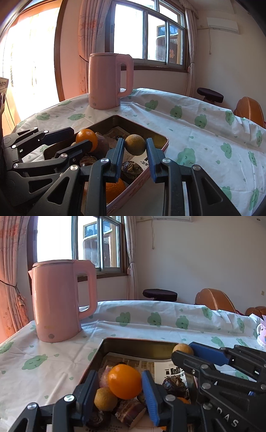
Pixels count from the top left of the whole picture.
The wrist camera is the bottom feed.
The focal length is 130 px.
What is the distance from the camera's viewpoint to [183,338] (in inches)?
13.08

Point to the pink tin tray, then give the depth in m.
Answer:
(136, 344), 0.238 m

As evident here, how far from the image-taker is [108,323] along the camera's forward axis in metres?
0.377

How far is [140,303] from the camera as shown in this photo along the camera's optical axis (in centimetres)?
43.0

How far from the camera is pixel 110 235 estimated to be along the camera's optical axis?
1811mm

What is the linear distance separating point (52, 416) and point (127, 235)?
2474 millimetres

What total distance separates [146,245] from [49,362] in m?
2.650

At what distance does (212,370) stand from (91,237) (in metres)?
1.919

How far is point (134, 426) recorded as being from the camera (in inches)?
4.75

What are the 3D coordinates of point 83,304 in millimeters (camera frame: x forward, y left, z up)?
(1384, 552, 232)

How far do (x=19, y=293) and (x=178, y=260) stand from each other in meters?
2.466

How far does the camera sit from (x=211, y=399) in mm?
62

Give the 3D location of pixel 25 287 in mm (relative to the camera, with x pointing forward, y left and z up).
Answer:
(683, 783, 314)

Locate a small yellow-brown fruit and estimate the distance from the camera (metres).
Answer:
[105,399], 0.113 metres

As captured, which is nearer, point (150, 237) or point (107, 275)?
point (107, 275)

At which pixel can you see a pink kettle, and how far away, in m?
[60, 300], 0.280 m

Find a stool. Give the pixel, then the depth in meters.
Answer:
[160,295], 2.004 meters

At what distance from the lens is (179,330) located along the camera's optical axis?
37.5cm

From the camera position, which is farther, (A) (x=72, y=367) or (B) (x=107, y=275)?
(B) (x=107, y=275)

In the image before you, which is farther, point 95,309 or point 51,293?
point 95,309

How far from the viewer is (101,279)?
1625 mm
